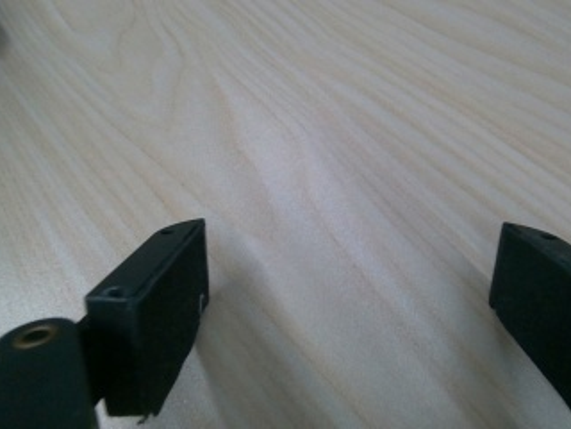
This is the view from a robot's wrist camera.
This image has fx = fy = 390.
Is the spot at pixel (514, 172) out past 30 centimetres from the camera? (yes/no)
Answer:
No.
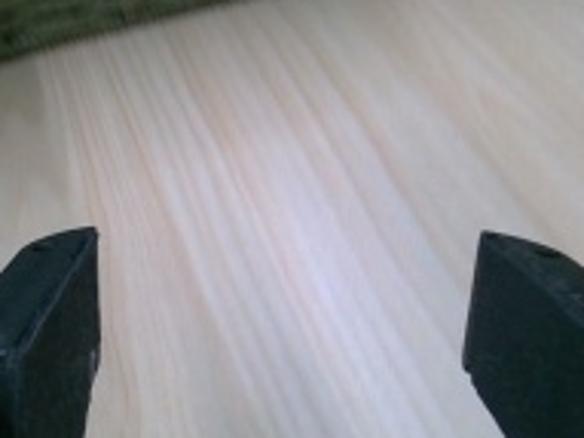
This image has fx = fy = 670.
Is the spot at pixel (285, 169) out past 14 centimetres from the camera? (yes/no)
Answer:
Yes.
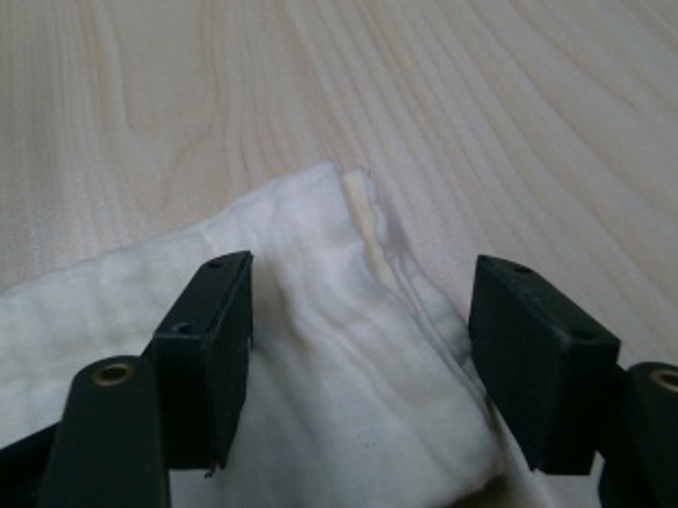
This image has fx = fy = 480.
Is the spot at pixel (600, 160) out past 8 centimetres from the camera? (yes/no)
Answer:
Yes.
